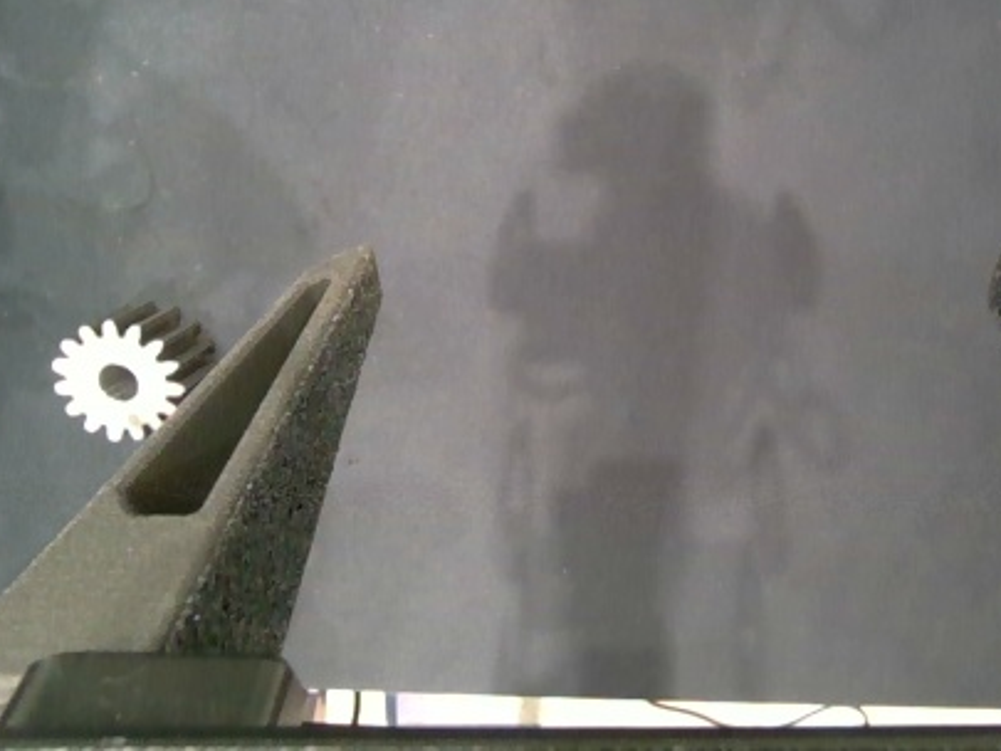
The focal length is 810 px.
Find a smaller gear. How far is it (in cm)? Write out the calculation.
Pixel: (132, 366)
Edges: (77, 416), (180, 313)
Apparent size = √((180 - 77)² + (416 - 313)²) = 146 px
Physical size ≈ 5.6 cm
Distance = focal length · physical size / apparent size = 810 · 5.6 / 146 = 31.1 cm
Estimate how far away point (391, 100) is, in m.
0.313
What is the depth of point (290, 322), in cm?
10.5
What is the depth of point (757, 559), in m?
0.368
